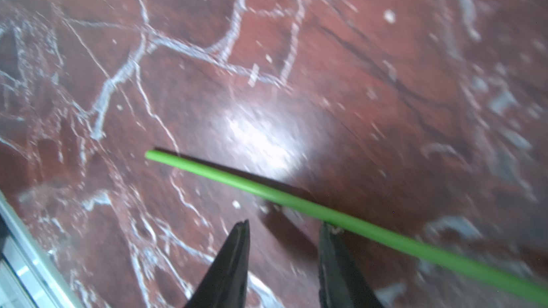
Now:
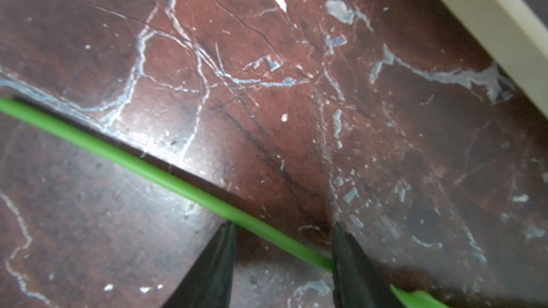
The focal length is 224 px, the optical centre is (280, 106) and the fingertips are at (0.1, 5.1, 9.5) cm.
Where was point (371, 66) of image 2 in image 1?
out of view
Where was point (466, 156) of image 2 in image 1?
out of view
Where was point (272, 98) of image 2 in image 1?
out of view
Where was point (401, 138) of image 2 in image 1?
out of view
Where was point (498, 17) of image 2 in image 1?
out of view
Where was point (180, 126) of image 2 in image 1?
[279, 49]
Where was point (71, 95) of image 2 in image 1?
[196, 41]
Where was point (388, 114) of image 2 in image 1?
out of view
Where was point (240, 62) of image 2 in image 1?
out of view
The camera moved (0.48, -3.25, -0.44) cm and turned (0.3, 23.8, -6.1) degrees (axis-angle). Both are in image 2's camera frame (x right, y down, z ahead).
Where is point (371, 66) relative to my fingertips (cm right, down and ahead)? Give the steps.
Same point in image 1: out of view, so can't triangulate
Estimated depth ≈ 9.6 cm
Right of the camera = (x − centre x) × depth / focal length = (371 − 280) × 9.6 / 224 = 3.9 cm
Down from the camera = (y − centre y) × depth / focal length = (66 − 106) × 9.6 / 224 = -1.7 cm
From the fingertips = (right, down, depth) − fingertips = (3.9, -1.7, 9.6) − (0.1, 5.1, 9.5) = (3.8, -6.8, 0.1) cm
Between the fingers? no
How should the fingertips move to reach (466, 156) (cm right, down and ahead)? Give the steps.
Same point in image 1: out of view, so can't triangulate
Estimated depth ≈ 10.2 cm
Right of the camera = (x − centre x) × depth / focal length = (466 − 280) × 10.2 / 224 = 8.5 cm
Down from the camera = (y − centre y) × depth / focal length = (156 − 106) × 10.2 / 224 = 2.3 cm
From the fingertips = (right, down, depth) − fingertips = (8.5, 2.3, 10.2) − (0.1, 5.1, 9.5) = (8.4, -2.8, 0.7) cm
Between the fingers? no
